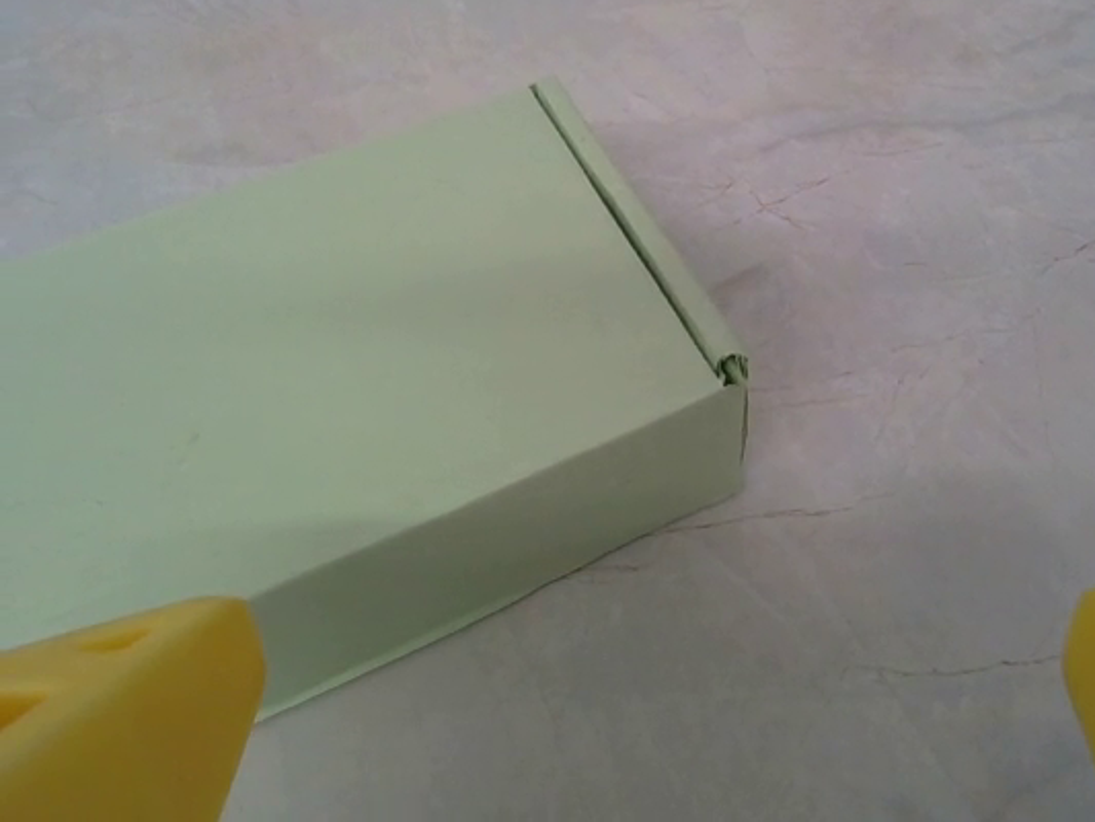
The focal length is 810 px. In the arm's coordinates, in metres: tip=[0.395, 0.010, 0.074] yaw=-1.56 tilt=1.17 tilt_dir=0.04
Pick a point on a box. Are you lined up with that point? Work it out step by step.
Box: pixel (362, 391)
Going straight down, the gripper lands at: (680, 765)
Offset right in the picture ≈ -0.054 m
Offset up in the picture ≈ 0.053 m
Picture right, in the arm's axes = (cos(yaw), sin(yaw)) = (cos(-1.56), sin(-1.56)) = (0.011, -1.000)
Picture up, in the arm's axes = (-sin(yaw), cos(yaw)) = (1.000, 0.011)
Move = offset right · picture right + offset up · picture up = -0.054 · (0.011, -1.000) + 0.053 · (1.000, 0.011) = (0.052, 0.055) m
Goal = tip + move = (0.395, 0.010) + (0.052, 0.055) = (0.447, 0.065) m
Distance to move = √(0.052² + 0.055²) = 0.076 m
Lined up (within 0.02 m)? 0.076 ≥ 0.02, so no
